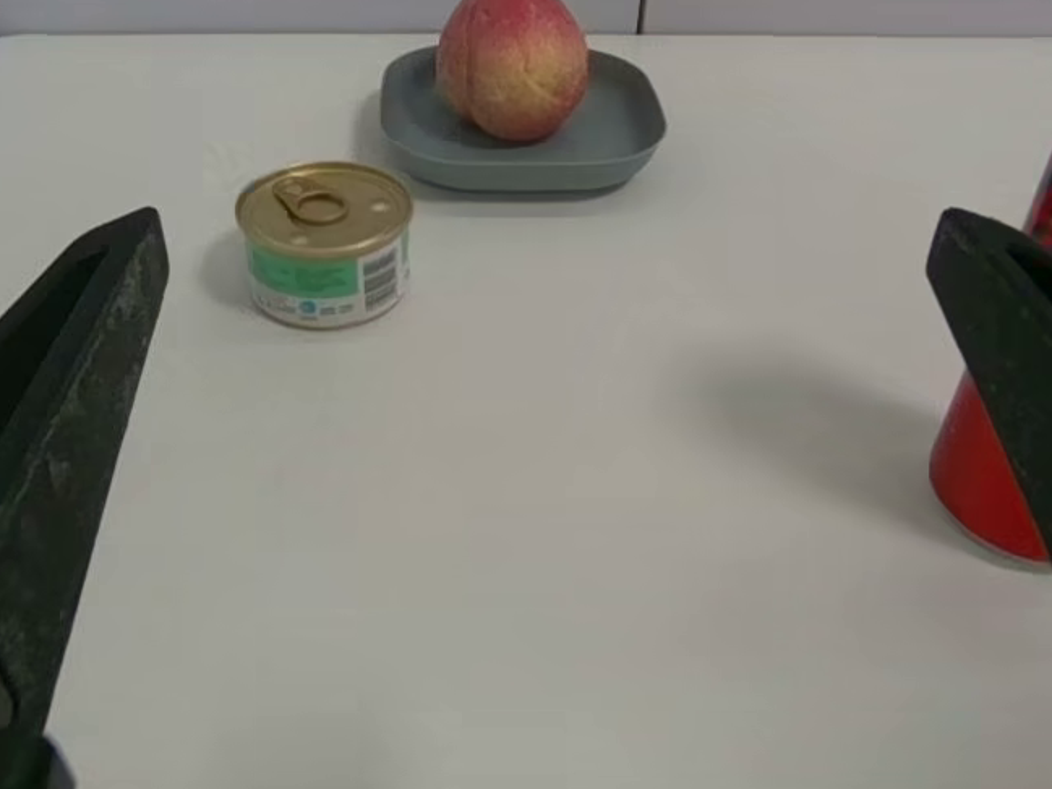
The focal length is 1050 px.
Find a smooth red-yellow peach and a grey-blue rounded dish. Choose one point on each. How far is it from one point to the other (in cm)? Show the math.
Smooth red-yellow peach: pixel (513, 60), depth ≈ 47.0 cm
Grey-blue rounded dish: pixel (616, 145), depth ≈ 49.8 cm
Difference across the image ≈ 6.1 cm
Depth difference = 49.8 - 47.0 = 2.8 cm
Distance = √(difference across the image² + depth difference²) = √(6.1² + 2.8²) = 6.7 cm
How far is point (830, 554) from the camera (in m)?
0.30
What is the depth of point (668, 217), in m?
0.46
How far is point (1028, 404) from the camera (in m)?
0.10
